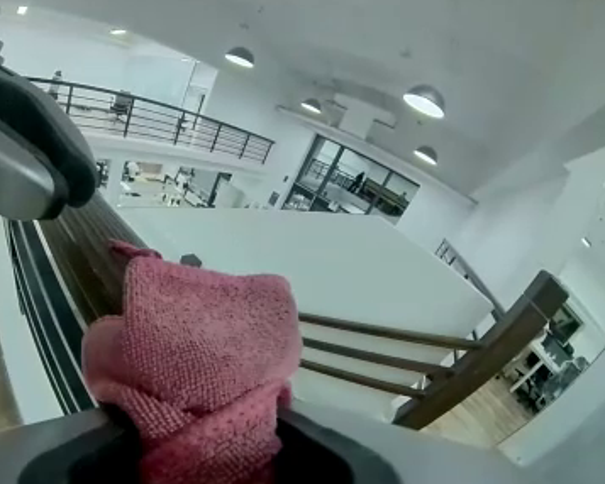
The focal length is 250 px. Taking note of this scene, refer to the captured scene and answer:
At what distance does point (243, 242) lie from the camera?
6.855ft

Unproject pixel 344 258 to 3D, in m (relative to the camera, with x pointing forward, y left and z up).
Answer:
(1.747, -0.276, -0.102)

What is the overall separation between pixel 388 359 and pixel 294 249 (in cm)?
96.9

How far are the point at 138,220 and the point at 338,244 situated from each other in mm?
2506

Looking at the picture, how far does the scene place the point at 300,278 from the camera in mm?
1877

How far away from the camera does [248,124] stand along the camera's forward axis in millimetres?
7692

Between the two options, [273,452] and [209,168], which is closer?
[273,452]

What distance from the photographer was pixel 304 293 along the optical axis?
6.109ft

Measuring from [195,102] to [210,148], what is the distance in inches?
52.03

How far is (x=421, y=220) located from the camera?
23.958ft

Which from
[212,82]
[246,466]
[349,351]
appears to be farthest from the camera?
[212,82]

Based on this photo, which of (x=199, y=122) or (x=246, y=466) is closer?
(x=246, y=466)

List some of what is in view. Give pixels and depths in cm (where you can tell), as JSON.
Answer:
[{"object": "cloth", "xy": [200, 351], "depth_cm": 7.5}, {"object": "rail", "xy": [77, 246]}]

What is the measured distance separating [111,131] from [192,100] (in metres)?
2.57

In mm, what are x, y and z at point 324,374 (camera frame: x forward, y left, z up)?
(1791, -202, -949)

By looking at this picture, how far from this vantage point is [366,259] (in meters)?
1.68

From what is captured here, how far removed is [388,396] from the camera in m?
1.61

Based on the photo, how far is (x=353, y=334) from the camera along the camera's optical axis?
170.3cm
